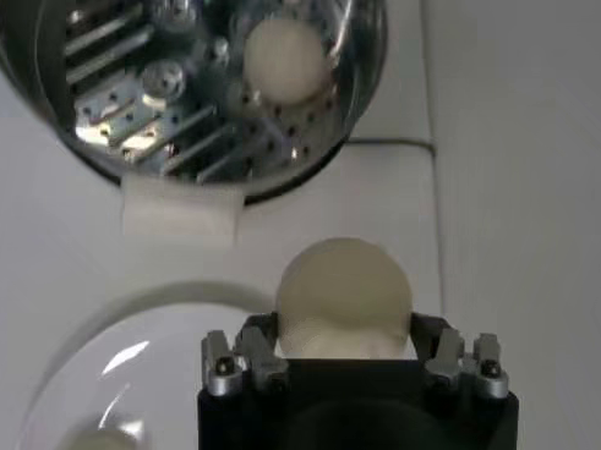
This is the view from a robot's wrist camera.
From the camera's point of view, how much farther is pixel (x=594, y=111) than pixel (x=82, y=217)? around 170mm
Of the cream-white baozi at pixel (x=343, y=295) and pixel (x=72, y=352), which has the smaller depth? the cream-white baozi at pixel (x=343, y=295)
What's the straight distance from the cream-white baozi at pixel (x=343, y=295) over to pixel (x=159, y=130)? around 243mm
Which of pixel (x=447, y=92) and pixel (x=159, y=130) is the camera farther from? pixel (x=447, y=92)
Pixel (x=93, y=66) further away than pixel (x=365, y=137)? (yes/no) no
Using depth, how far is pixel (x=82, y=217) from pixel (x=447, y=92)? around 524mm
